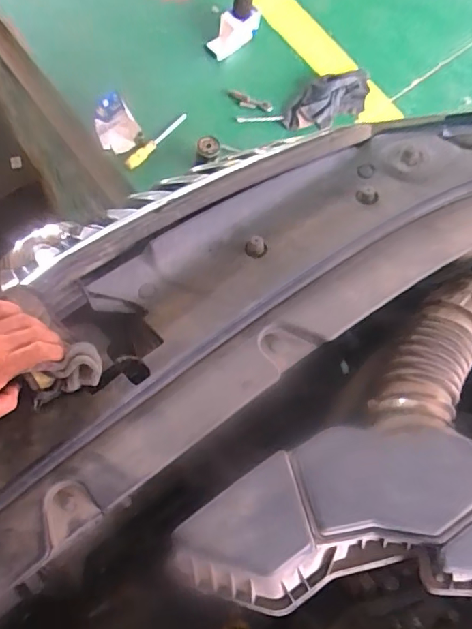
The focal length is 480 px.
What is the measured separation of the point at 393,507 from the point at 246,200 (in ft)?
1.273

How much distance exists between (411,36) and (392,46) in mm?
57

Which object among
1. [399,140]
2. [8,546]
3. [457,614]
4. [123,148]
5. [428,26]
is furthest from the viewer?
[428,26]

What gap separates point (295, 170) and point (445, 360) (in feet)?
0.949

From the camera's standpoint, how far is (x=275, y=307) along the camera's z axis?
0.578 meters

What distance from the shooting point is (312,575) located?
0.459 metres

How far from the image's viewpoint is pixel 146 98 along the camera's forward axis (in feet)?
5.558

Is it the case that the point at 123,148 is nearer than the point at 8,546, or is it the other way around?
the point at 8,546

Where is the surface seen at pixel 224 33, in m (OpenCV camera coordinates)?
(-0.057, -0.816, 1.622)

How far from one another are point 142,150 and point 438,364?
1.138 meters

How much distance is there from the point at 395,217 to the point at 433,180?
0.074m

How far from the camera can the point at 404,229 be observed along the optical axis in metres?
0.644

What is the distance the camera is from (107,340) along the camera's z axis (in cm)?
56.6

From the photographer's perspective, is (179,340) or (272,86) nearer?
(179,340)

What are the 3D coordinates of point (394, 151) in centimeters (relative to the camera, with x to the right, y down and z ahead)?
(19.1, -19.5, 69.8)

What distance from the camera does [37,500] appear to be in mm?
445

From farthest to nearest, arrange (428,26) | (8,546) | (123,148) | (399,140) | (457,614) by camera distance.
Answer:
(428,26)
(123,148)
(399,140)
(457,614)
(8,546)

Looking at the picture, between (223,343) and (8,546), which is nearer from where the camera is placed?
(8,546)

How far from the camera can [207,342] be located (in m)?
0.539

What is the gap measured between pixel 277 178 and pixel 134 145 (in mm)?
972

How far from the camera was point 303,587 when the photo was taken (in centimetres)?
45.5

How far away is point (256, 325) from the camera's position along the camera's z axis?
0.566m

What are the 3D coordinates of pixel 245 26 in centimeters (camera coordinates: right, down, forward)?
(0.7, -82.2, 160.9)
